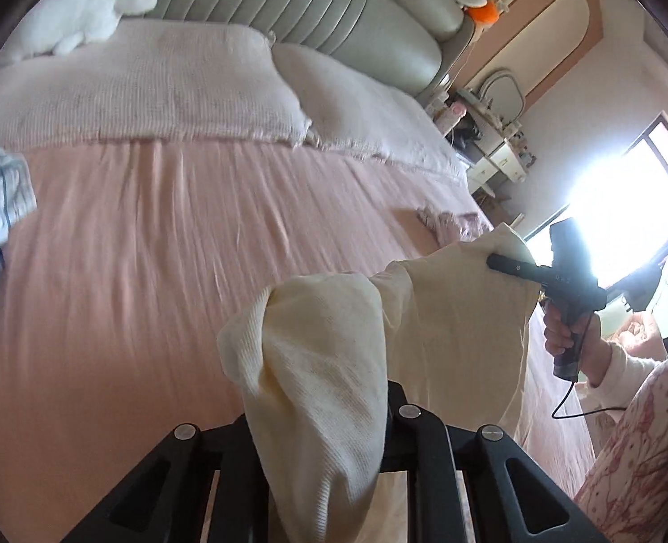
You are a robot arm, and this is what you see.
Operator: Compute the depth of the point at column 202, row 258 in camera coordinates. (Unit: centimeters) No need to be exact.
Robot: The camera is 23cm from the point at column 202, row 258.
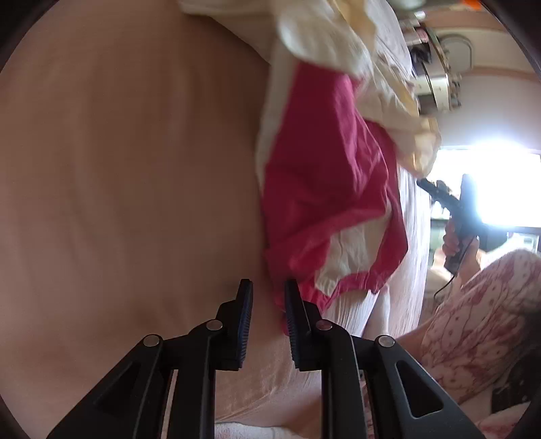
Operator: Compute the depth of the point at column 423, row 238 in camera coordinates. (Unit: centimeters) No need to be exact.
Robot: The camera is 60cm from the point at column 423, row 238.
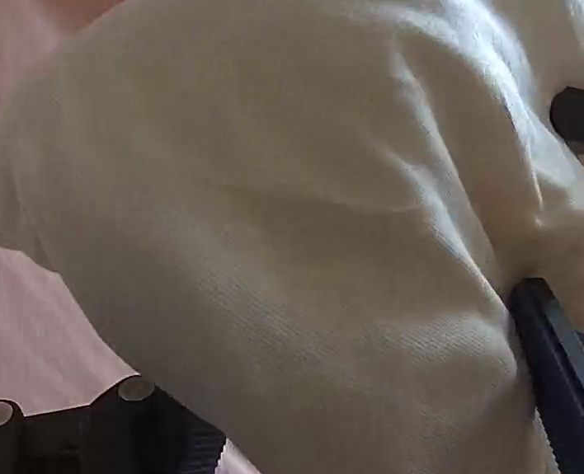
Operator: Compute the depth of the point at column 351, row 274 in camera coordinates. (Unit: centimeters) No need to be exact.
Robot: The camera is 8cm from the point at column 351, row 274.
